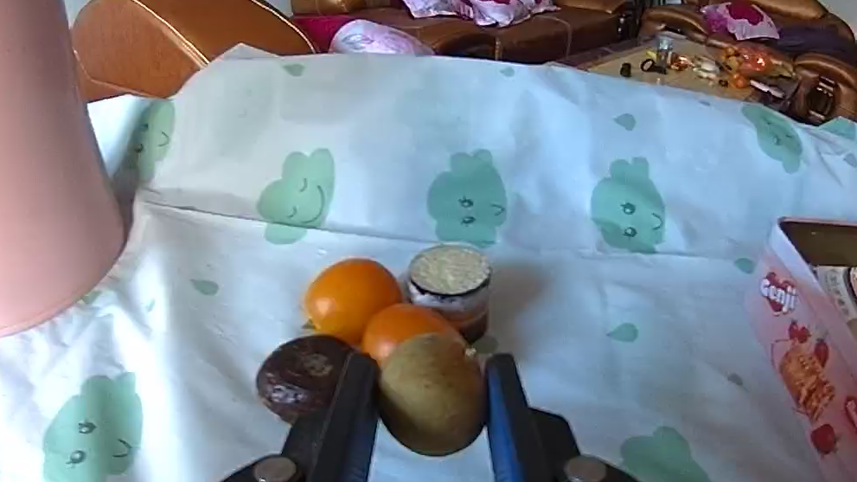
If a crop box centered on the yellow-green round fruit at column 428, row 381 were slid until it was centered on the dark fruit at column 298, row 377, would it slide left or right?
left
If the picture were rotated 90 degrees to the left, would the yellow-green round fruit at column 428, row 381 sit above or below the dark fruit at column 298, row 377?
above
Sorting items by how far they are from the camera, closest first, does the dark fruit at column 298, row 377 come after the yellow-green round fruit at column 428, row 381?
yes
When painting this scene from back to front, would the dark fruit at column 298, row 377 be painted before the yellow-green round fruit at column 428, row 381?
yes
